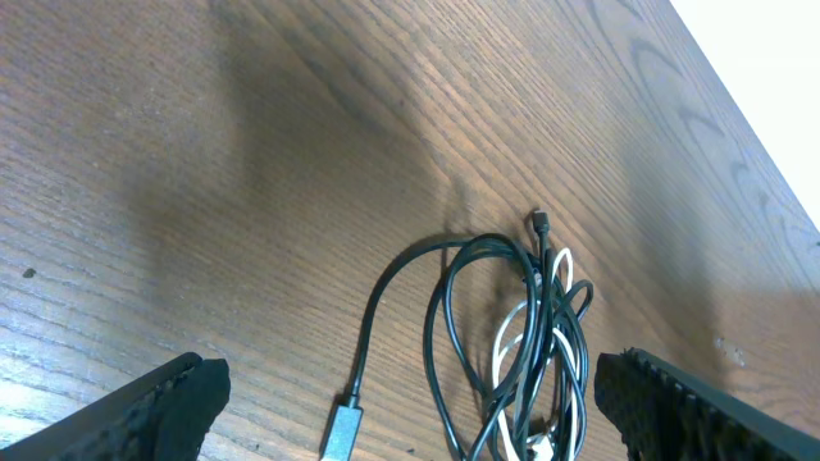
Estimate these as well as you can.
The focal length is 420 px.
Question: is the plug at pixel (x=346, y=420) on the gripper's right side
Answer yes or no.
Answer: No.

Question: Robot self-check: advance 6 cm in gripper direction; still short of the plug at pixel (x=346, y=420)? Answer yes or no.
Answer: Yes.

